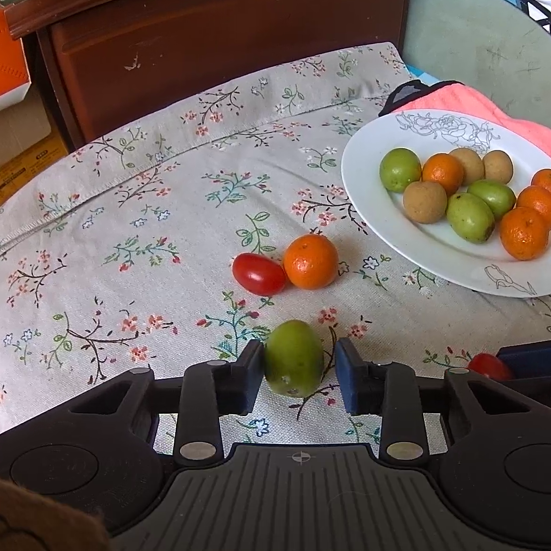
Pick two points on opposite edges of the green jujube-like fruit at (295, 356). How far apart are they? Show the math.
Real size ≈ 3.5 cm
Edge pixels: (295, 319), (295, 397)
Size in pixels = 397 - 319 = 78 px
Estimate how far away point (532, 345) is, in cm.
13.8
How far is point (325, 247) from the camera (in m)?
0.183
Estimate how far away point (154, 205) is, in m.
0.241
